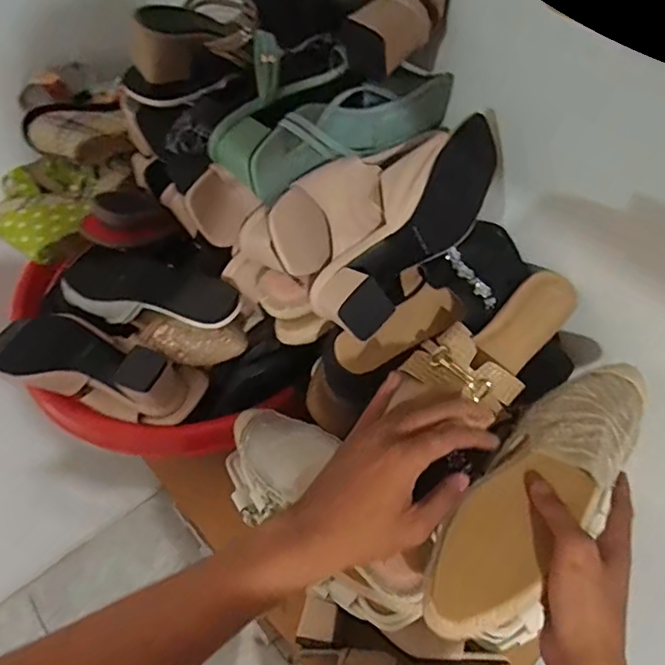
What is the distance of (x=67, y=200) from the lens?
2.285 ft

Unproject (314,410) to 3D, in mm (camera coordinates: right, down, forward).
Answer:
(-19, 82, 585)

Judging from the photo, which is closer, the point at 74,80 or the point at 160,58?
the point at 160,58

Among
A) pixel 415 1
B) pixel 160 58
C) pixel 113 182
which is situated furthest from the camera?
pixel 113 182

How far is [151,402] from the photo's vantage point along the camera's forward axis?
24.09 inches

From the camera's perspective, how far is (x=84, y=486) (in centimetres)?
118.5

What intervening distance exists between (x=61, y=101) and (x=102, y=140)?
0.261 ft

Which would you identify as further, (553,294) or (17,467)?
(17,467)

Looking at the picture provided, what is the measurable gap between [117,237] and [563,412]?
510 millimetres

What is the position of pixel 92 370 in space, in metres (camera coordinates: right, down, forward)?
(-0.275, 0.043, 0.638)

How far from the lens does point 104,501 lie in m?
1.28

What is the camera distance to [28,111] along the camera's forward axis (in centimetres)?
64.1

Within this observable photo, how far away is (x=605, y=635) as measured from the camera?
35.0cm

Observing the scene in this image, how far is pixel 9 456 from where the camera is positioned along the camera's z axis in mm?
1016

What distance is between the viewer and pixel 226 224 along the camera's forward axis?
587 mm

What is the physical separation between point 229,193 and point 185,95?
0.12 meters

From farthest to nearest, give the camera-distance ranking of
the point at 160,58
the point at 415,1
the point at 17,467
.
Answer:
the point at 17,467, the point at 160,58, the point at 415,1

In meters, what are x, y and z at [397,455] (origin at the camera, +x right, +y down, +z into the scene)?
(0.044, 0.083, 0.377)

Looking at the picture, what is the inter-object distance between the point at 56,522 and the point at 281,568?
1.02m

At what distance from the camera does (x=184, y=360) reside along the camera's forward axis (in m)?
0.58

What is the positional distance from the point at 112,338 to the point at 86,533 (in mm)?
892

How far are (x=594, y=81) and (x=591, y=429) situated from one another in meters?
0.32

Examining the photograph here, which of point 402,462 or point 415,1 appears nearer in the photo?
point 402,462
